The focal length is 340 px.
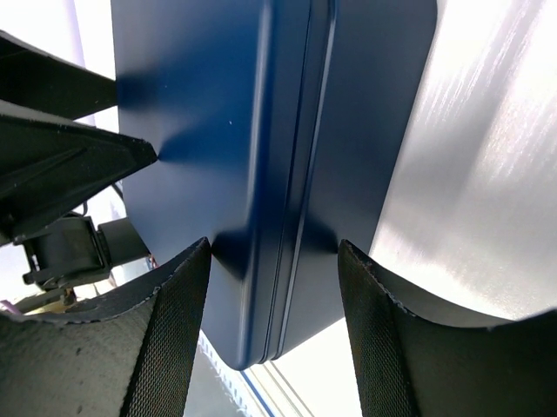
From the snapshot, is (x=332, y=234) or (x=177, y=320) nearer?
(x=177, y=320)

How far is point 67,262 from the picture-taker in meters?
0.39

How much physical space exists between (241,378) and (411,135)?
1.037 ft

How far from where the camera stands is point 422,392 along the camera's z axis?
6.6 cm

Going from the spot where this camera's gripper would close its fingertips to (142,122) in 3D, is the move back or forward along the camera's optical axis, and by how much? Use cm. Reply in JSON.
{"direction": "forward", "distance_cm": 4.4}

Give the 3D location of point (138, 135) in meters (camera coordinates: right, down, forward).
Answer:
(-0.085, -0.044, 0.205)

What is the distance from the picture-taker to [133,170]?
0.588ft

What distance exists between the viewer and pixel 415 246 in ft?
0.49

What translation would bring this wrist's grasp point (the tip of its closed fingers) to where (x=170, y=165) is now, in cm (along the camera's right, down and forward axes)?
(-5.1, -3.9, 1.8)

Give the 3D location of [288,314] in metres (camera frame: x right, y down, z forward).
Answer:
(0.004, 0.047, 0.149)

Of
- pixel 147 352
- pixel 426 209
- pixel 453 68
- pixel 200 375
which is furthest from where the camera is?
pixel 200 375

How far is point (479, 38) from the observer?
0.11 m

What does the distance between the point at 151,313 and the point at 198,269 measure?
0.146 feet

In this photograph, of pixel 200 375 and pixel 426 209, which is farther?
pixel 200 375

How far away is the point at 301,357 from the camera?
0.25 meters

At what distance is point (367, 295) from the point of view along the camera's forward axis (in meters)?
0.10

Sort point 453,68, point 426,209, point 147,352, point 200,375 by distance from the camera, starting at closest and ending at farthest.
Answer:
point 147,352 < point 453,68 < point 426,209 < point 200,375

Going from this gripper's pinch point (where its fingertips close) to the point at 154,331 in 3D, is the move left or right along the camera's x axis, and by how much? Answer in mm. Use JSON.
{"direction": "left", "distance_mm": 27}

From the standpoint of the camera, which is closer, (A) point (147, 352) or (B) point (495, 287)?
(A) point (147, 352)

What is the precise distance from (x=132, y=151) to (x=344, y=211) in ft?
0.36

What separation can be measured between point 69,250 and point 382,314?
414 millimetres

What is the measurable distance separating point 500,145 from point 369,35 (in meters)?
0.06

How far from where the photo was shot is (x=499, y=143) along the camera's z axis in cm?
11.3

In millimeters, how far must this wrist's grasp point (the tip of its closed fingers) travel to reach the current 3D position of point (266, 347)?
44

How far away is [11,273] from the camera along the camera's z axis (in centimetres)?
36.8

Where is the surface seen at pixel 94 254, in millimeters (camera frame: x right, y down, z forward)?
(-227, 58, 415)

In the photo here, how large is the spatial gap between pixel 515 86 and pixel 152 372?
0.433ft
